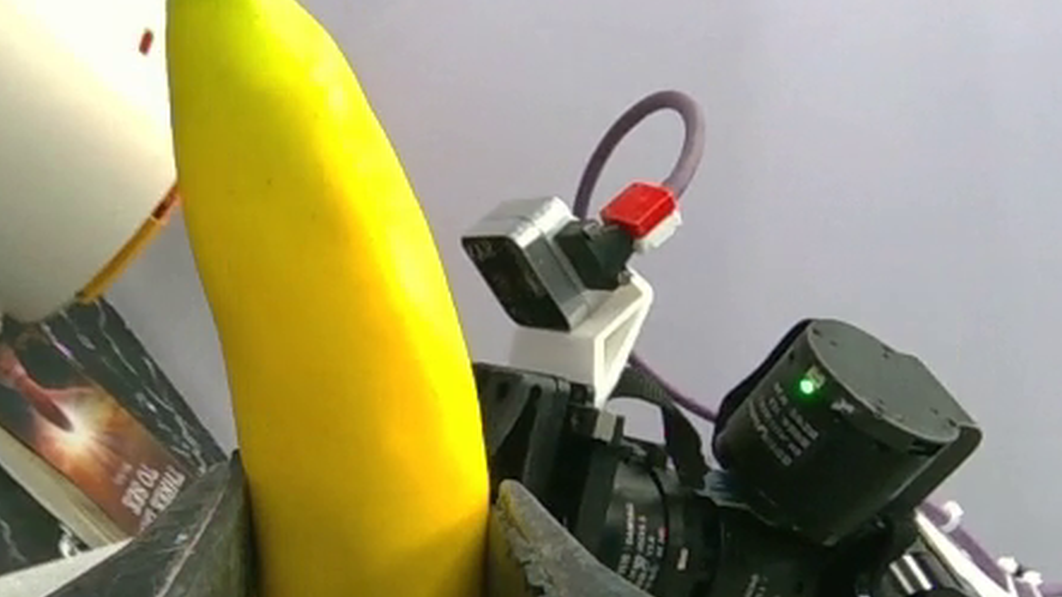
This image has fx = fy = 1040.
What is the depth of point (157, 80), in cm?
61.5
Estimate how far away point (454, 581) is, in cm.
13.3
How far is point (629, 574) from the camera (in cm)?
33.8
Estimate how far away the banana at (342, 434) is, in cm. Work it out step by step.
Actual span ≈ 3.1 cm
Endpoints: (241, 441), (480, 426)
Span in pixels = √((480 - 241)² + (441 - 426)²) = 239 px
Distance = focal length × actual span / span in pixels = 1040 × 3.1 / 239 = 13.5 cm
